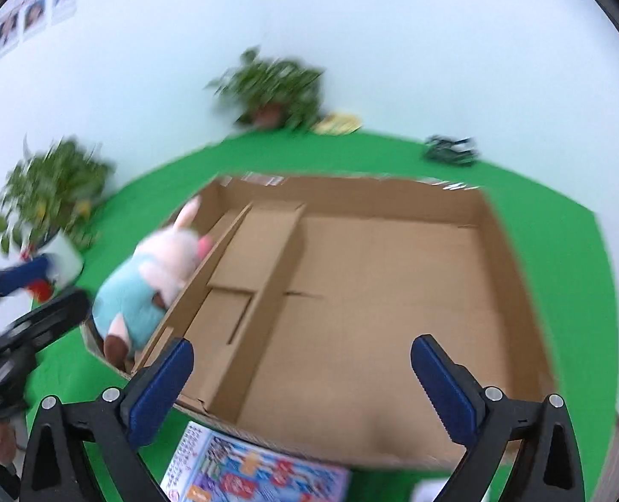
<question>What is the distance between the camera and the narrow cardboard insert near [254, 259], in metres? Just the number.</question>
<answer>0.302</answer>
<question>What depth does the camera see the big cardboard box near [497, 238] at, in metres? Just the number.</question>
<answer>0.284</answer>
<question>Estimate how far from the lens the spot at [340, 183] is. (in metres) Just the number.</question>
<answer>0.410</answer>
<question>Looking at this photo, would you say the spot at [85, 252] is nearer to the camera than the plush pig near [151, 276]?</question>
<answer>no</answer>
